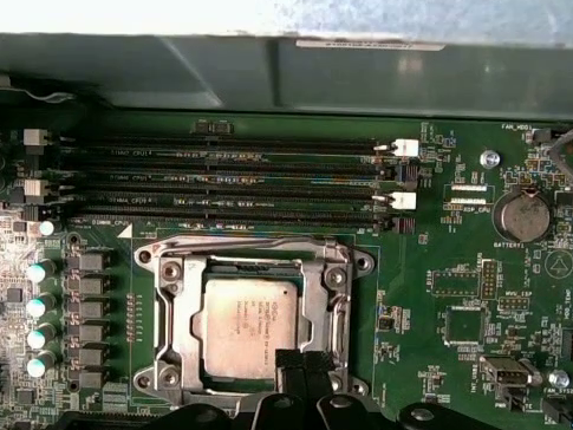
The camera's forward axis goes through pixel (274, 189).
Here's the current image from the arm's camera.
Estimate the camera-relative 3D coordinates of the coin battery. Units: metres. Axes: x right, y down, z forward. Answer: (0.102, 0.011, 0.193)
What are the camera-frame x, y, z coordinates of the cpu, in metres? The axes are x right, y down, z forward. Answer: (-0.011, 0.057, 0.196)
